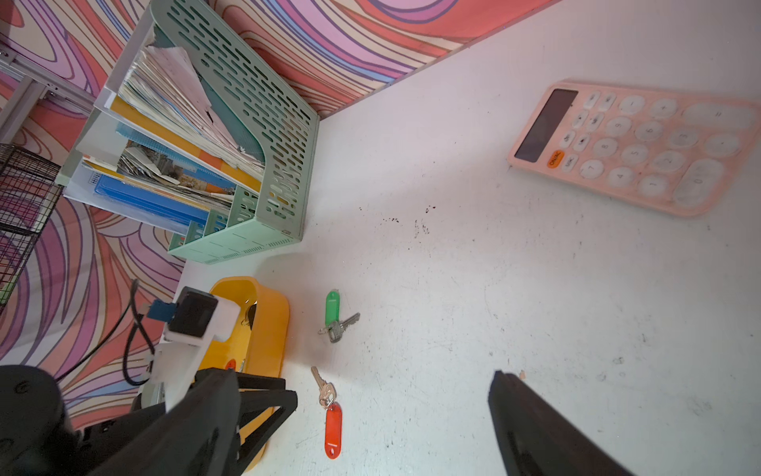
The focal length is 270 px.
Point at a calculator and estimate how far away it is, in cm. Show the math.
Position in the image: (656, 149)
Opposite edges: (625, 200), (642, 89)
Span in the image = √((642 − 625)² + (200 − 89)²) = 112 px
Actual span ≈ 9.2 cm
Depth = focal length × actual span / span in the image = 270 × 9.2 / 112 = 22.2 cm
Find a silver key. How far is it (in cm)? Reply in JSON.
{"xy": [326, 387], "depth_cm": 33.2}
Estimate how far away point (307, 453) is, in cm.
31.8
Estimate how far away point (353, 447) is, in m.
0.287
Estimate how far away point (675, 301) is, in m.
0.184
